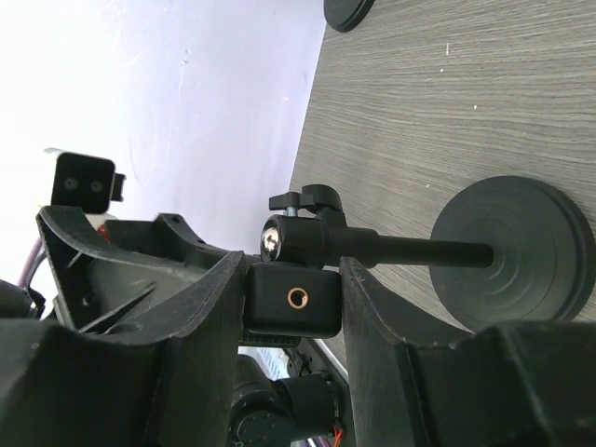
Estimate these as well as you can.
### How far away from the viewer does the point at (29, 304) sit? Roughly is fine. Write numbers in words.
Twenty-four centimetres.

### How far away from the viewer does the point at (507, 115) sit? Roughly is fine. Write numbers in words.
Twenty-six centimetres.

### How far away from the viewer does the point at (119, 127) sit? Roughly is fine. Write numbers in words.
Fifty-one centimetres.

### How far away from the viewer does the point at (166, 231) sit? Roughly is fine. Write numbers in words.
Twenty-seven centimetres.

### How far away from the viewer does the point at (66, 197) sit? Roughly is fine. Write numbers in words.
Twenty-five centimetres.

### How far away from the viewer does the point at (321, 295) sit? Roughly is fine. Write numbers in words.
Thirteen centimetres.

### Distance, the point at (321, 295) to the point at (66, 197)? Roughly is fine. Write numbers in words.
Twenty-one centimetres.

